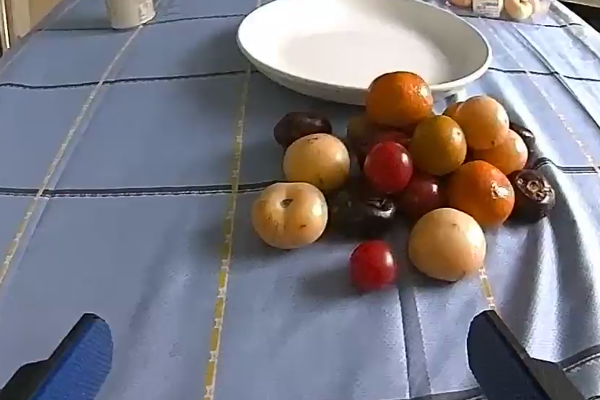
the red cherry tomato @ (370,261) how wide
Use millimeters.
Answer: 25
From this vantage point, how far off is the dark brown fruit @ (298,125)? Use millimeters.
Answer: 306
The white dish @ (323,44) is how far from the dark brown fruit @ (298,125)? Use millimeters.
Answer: 191
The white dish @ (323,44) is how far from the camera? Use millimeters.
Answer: 458
